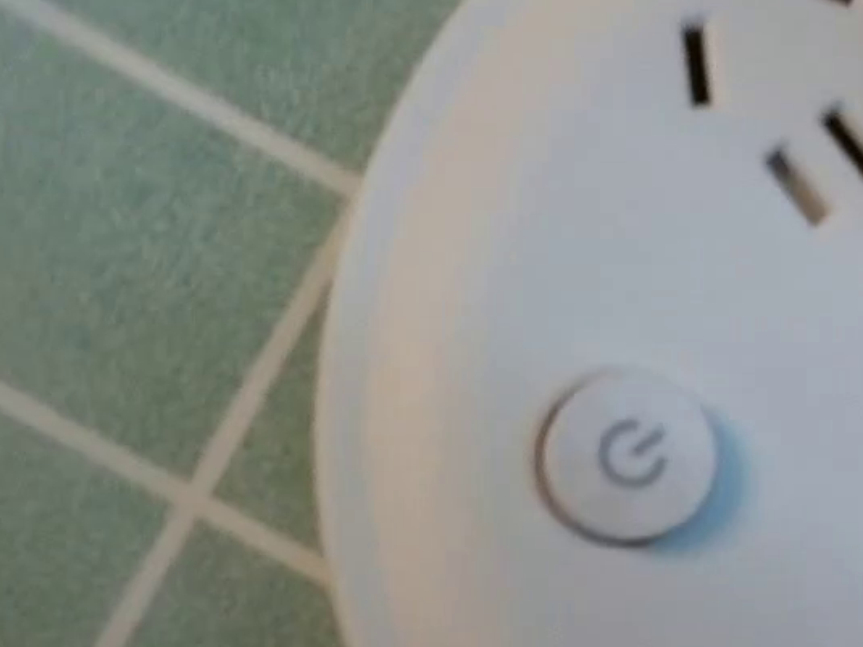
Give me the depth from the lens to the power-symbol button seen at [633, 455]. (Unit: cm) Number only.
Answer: 12.0
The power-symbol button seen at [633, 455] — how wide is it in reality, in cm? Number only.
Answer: 1.4
